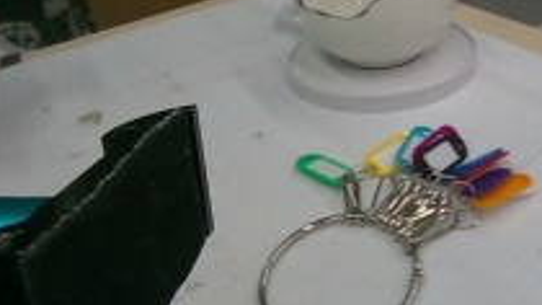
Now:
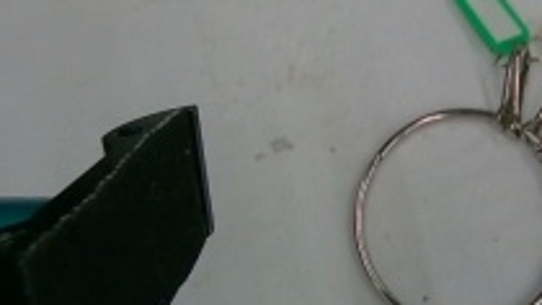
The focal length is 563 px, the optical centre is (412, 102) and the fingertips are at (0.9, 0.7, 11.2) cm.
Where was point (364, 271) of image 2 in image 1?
out of view
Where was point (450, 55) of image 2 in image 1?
[304, 199]
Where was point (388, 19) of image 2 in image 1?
[255, 194]
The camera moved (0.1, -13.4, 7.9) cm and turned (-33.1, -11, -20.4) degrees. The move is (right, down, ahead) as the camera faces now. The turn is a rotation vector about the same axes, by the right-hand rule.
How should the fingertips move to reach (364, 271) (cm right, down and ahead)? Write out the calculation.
Same point in image 1: out of view, so can't triangulate
Depth ≈ 20.9 cm
Right of the camera = (x - centre x) · depth / focal length = (364 - 412) · 20.9 / 563 = -1.8 cm
Down from the camera = (y - centre y) · depth / focal length = (271 - 102) · 20.9 / 563 = 6.3 cm
Offset = (right, down, depth) - fingertips = (-1.8, 6.3, 20.9) - (0.9, 0.7, 11.2) = (-2.7, 5.6, 9.7) cm
Between the fingers? no
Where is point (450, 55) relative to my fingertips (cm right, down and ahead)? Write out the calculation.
Same point in image 1: (304, 199)
Lens distortion: small
Corrected for the turn = (304, 199) rotated by (33.1, 11, 20.4) degrees = (443, -161)
Disparity in y = -161 - 55 = -216 px
Pixels from centre = -161 - 102 = -263 px
Depth = (focal length · move down - pixels from centre · move ahead) / disparity = (563 · (-13.4) - (-263) · 7.9) / (-216) = (-7544.2 - (-2077.7)) / (-216) = -5466.5 / (-216) = 25.3 cm
Right of the camera = (x - centre x) · depth / focal length = (450 - 412) · 25.3 / 563 = 1.7 cm
Down from the camera = (y - centre y) · depth / focal length = (55 - 102) · 25.3 / 563 = -2.1 cm
Offset = (right, down, depth) - fingertips = (1.7, -2.1, 25.3) - (0.9, 0.7, 11.2) = (0.8, -2.8, 14.1) cm
Between the fingers? no
